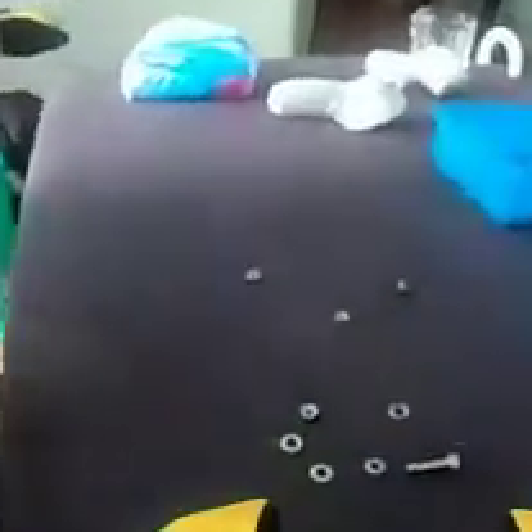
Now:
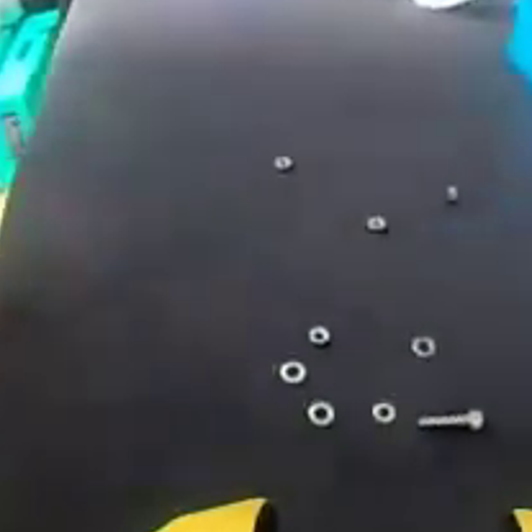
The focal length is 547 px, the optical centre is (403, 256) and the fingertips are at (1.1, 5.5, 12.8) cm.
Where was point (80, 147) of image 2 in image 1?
[68, 267]
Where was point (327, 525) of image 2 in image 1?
out of view
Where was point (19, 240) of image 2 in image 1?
[24, 349]
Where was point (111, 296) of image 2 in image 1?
[118, 392]
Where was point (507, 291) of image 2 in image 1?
[463, 359]
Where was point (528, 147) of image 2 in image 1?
[461, 241]
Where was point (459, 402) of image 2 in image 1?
[438, 450]
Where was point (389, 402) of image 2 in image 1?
[378, 457]
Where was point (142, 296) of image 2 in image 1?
[146, 390]
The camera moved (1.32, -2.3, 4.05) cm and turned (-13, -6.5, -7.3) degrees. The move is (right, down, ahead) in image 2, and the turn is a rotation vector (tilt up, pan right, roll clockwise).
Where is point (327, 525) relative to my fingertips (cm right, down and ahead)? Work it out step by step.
In image 1: out of view, so can't triangulate
Depth ≈ 17.8 cm
Right of the camera ≈ -2.7 cm
Down from the camera ≈ 9.7 cm
From the fingertips = (right, down, depth) - fingertips = (-2.7, 9.7, 17.8) - (1.1, 5.5, 12.8) = (-3.8, 4.2, 5.0) cm
Between the fingers? no
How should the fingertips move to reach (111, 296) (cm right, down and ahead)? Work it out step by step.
In image 1: (118, 392)
Lens distortion: too large to triangulate
Depth ≈ 21.8 cm
Right of the camera ≈ -13.0 cm
Down from the camera ≈ 1.8 cm
From the fingertips = (right, down, depth) - fingertips = (-13.0, 1.8, 21.8) - (1.1, 5.5, 12.8) = (-14.1, -3.7, 9.0) cm
Between the fingers? no
